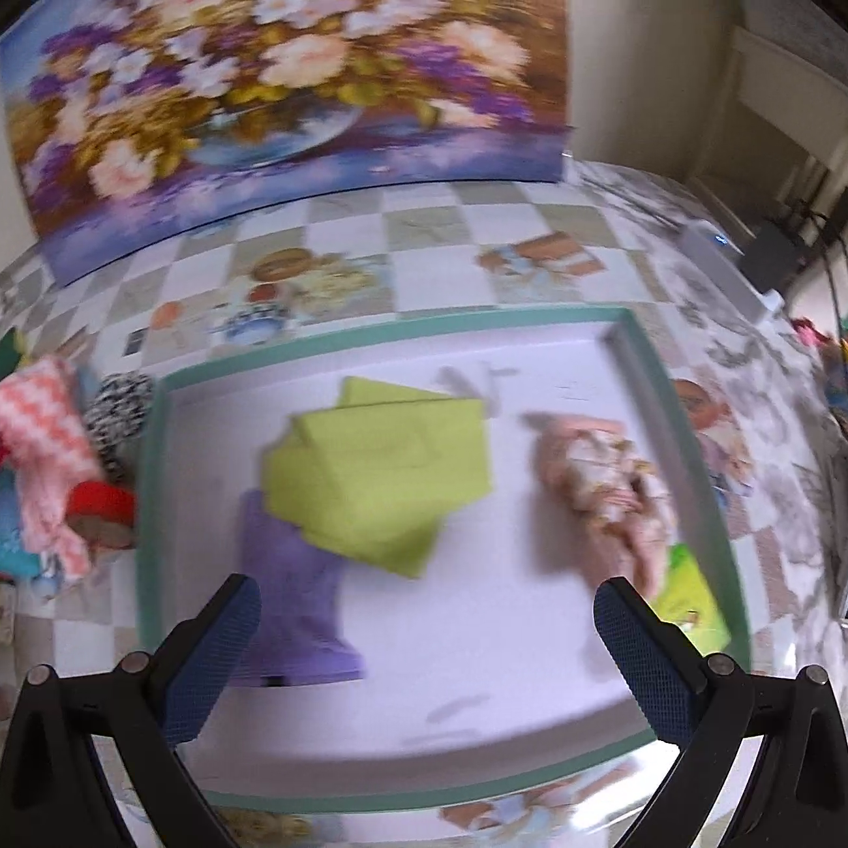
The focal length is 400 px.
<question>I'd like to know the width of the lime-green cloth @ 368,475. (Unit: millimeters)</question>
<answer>98 millimeters</answer>
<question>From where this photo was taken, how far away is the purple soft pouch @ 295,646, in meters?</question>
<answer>0.142 meters</answer>
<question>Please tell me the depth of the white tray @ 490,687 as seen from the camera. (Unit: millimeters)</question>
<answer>163 millimeters</answer>
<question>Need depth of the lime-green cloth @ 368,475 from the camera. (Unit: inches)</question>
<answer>6.6 inches</answer>
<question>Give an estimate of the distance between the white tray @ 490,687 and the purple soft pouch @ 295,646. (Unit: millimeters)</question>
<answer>91 millimeters</answer>
